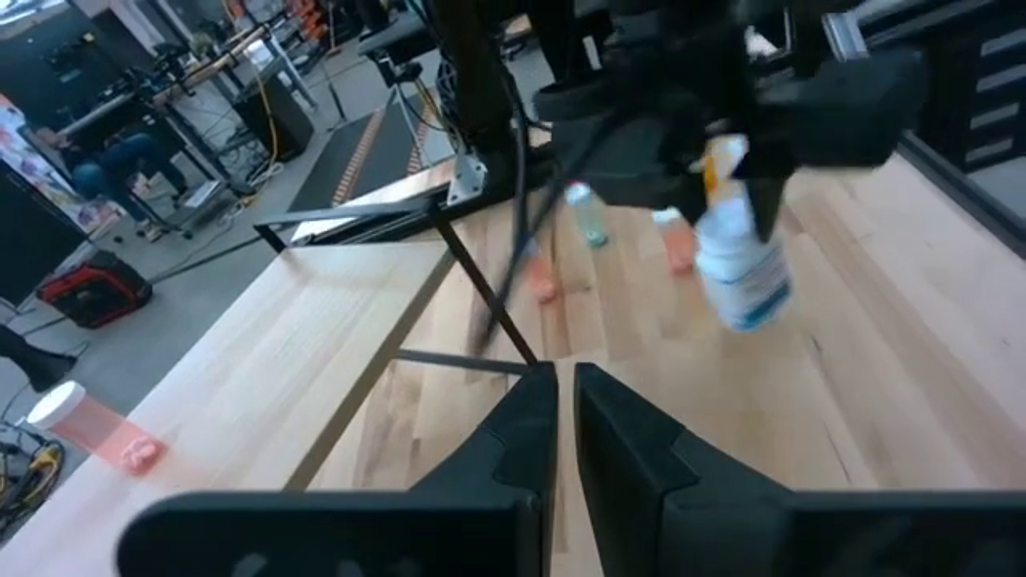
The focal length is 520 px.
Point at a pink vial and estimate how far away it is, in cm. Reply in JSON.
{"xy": [69, 414], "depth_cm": 27.5}
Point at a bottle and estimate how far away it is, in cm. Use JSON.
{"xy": [589, 217], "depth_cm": 49.5}
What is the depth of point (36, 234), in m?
3.252
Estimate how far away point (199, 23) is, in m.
3.786
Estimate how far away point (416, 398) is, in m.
0.466
